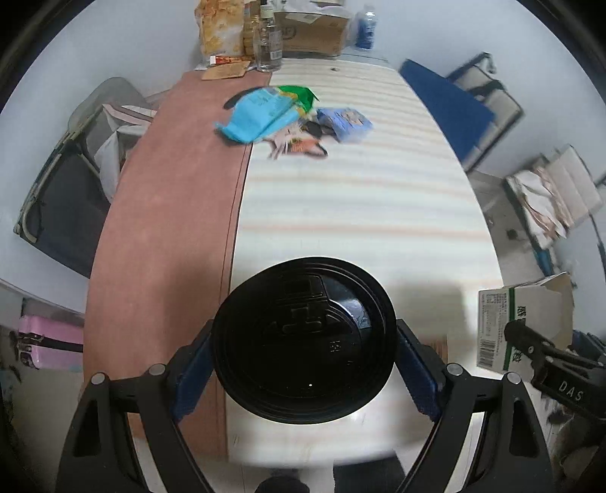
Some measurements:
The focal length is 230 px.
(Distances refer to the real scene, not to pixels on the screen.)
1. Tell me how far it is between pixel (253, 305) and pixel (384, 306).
5.5 centimetres.
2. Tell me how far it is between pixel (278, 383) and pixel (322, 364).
1.9 centimetres.
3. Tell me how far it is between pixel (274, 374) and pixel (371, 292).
5.2 centimetres.
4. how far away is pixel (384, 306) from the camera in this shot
9.4 centimetres.
